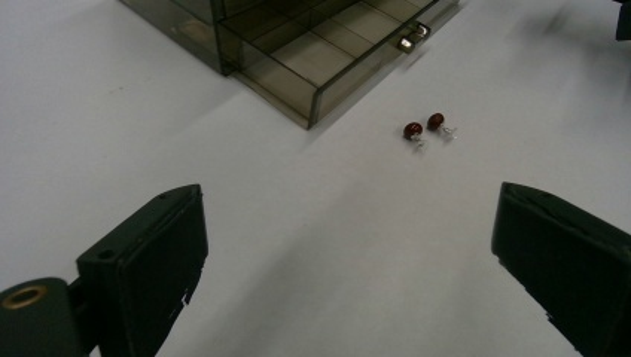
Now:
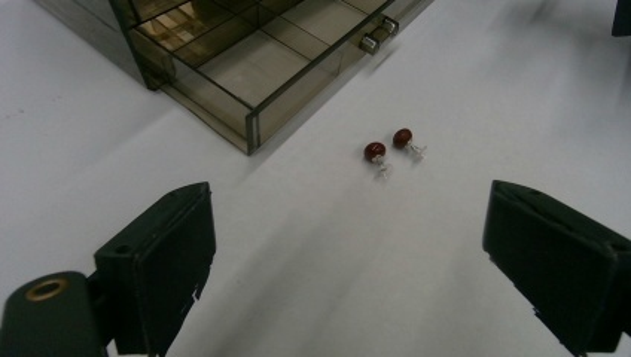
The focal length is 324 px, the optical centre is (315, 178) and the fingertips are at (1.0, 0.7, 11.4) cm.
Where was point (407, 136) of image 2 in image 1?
[439, 119]
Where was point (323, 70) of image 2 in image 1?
[367, 65]
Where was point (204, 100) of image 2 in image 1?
[268, 85]
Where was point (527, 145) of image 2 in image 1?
[542, 133]
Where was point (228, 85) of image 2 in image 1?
[296, 68]
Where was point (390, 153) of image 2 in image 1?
[426, 133]
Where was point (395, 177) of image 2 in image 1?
[430, 152]
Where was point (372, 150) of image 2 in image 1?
[411, 129]
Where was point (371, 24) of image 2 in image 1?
[406, 29]
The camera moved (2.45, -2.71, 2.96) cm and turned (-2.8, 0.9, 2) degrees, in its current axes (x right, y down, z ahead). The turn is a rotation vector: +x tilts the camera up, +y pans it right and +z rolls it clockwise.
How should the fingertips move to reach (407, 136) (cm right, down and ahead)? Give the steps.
In image 1: (439, 119)
Lens distortion: small
Without the rotation = (439, 119) rotated by (2.8, -0.9, -2) degrees = (432, 99)
Parallax in y = 99 − 136 = -37 px
Pixels from centre = 99 − 178 = -79 px
Depth = (focal length × move down − pixels from centre × move ahead) / parallax = (324 × (-2.71) − (-79) × 2.96) / (-37) = (-878.04 − (-233.84)) / (-37) = -644.2 / (-37) = 17.4 cm
Right of the camera = (x − centre x) × depth / focal length = (407 − 315) × 17.4 / 324 = 4.9 cm
Down from the camera = (y − centre y) × depth / focal length = (136 − 178) × 17.4 / 324 = -2.3 cm
From the fingertips = (right, down, depth) − fingertips = (4.9, -2.3, 17.4) − (1.0, 0.7, 11.4) = (3.9, -3.0, 6.0) cm
Would the fingertips close on that exact spot? no
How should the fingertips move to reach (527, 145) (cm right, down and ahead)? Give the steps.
In image 1: (542, 133)
Lens distortion: small
Without the rotation = (542, 133) rotated by (2.8, -0.9, -2) degrees = (534, 109)
Parallax in y = 109 − 145 = -36 px
Pixels from centre = 109 − 178 = -69 px
Depth = (focal length × move down − pixels from centre × move ahead) / parallax = (324 × (-2.71) − (-69) × 2.96) / (-36) = (-878.04 − (-204.24)) / (-36) = -673.8 / (-36) = 18.7 cm
Right of the camera = (x − centre x) × depth / focal length = (527 − 315) × 18.7 / 324 = 12.2 cm
Down from the camera = (y − centre y) × depth / focal length = (145 − 178) × 18.7 / 324 = -1.9 cm
From the fingertips = (right, down, depth) − fingertips = (12.2, -1.9, 18.7) − (1.0, 0.7, 11.4) = (11.2, -2.6, 7.3) cm
Would the fingertips close on that exact spot? no
